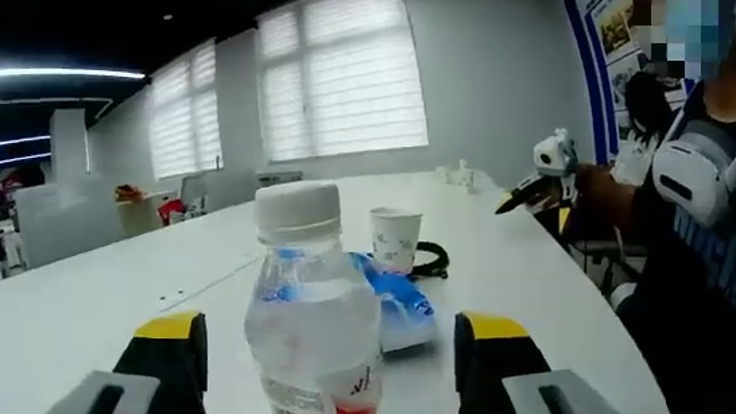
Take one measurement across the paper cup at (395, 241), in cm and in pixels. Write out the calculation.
Real span ≈ 5.7 cm
Edges: (372, 238), (415, 244)
Apparent span = √((415 − 372)² + (244 − 238)²) = 43 px
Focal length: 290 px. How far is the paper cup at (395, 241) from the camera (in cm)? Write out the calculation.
Depth = focal length × real span / apparent span = 290 × 5.7 / 43 = 38.4 cm
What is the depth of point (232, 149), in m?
3.216
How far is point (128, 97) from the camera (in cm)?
402.1
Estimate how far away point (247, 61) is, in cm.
298.0
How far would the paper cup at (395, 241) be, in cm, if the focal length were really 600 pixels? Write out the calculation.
Depth = focal length × real span / apparent span = 600 × 5.7 / 43 = 79.5 cm
